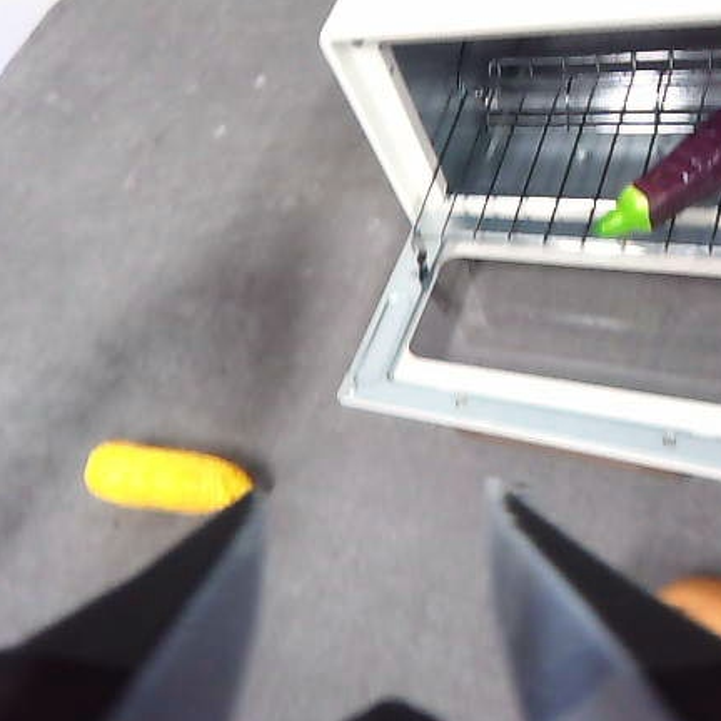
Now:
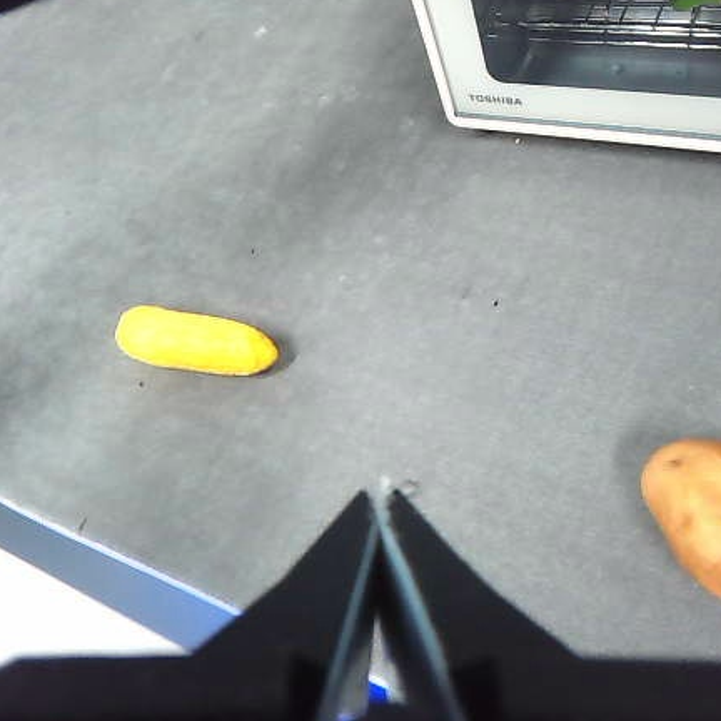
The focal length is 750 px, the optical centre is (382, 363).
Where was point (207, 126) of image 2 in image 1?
[172, 235]
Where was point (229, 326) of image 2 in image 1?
[201, 461]
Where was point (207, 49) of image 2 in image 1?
[168, 152]
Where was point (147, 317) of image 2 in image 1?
[117, 458]
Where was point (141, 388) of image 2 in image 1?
[114, 528]
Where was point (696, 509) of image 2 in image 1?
hidden
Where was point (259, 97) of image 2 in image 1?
[222, 202]
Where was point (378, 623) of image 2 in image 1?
on the gripper
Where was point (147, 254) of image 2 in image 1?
[117, 378]
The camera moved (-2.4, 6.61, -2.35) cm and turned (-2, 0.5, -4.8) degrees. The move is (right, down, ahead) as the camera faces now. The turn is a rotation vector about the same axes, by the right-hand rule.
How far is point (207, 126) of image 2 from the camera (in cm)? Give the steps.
In image 1: (172, 235)
Lens distortion: small
Corrected for the turn = (172, 235) rotated by (2, -0.5, 4.8) degrees = (176, 190)
Parallax in y = 190 - 126 = 64 px
Pixels from centre = 190 - 363 = -173 px
Depth = (focal length · move down - pixels from centre · move ahead) / parallax = (750 · 6.61 - (-173) · (-2.35)) / 64 = (4957.5 - 406.55) / 64 = 4550.95 / 64 = 71.1 cm
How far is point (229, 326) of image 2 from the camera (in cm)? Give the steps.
In image 1: (201, 461)
Lens distortion: small
Corrected for the turn = (201, 461) rotated by (2, -0.5, 4.8) degrees = (188, 419)
Parallax in y = 419 - 326 = 93 px
Pixels from centre = 419 - 363 = 56 px
Depth = (focal length · move down - pixels from centre · move ahead) / parallax = (750 · 6.61 - 56 · (-2.35)) / 93 = (4957.5 - (-131.6)) / 93 = 5089.1 / 93 = 54.7 cm
